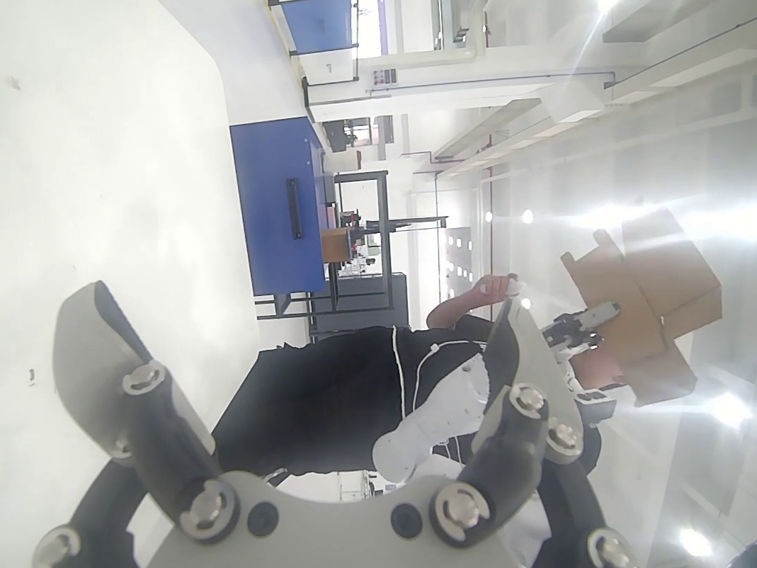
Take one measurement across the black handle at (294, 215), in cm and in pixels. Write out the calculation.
Physical span: about 13.9 cm
Opposite edges: (291, 177), (297, 239)
Apparent span = sqrt((297 - 291)^2 + (239 - 177)^2) = 62 px
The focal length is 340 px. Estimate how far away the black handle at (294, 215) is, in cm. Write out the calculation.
Depth = focal length * physical span / apparent span = 340 * 13.9 / 62 = 76.2 cm
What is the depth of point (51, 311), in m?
0.247
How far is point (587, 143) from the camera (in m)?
5.059
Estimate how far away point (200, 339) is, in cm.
48.3
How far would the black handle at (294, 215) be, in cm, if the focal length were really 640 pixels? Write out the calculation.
Depth = focal length * physical span / apparent span = 640 * 13.9 / 62 = 143.5 cm
